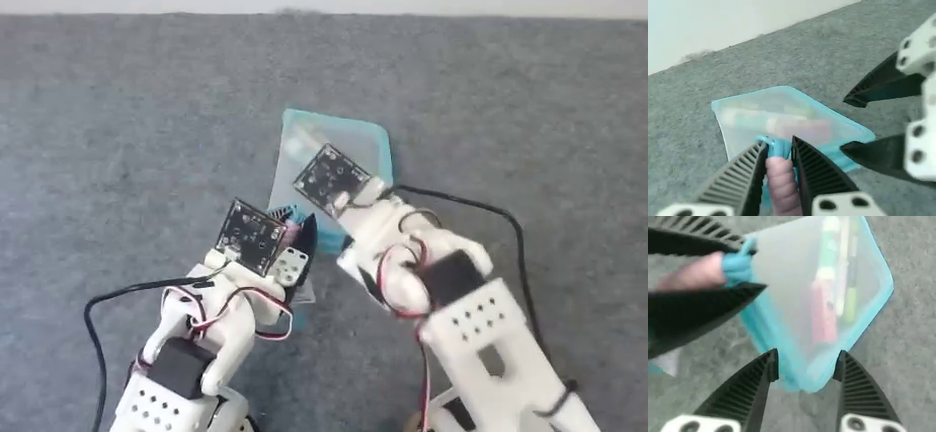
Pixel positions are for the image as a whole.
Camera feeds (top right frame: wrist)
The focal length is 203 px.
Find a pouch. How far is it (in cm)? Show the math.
Location: (783, 112)
Edges: (716, 118), (874, 134)
Apparent span = sqrt((874 - 716)^2 + (134 - 118)^2) = 159 px
Actual span: about 22.7 cm
Distance = focal length * actual span / apparent span = 203 * 22.7 / 159 = 29.0 cm
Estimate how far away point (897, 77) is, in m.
0.113
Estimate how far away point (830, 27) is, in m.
0.472
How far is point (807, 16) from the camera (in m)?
0.507
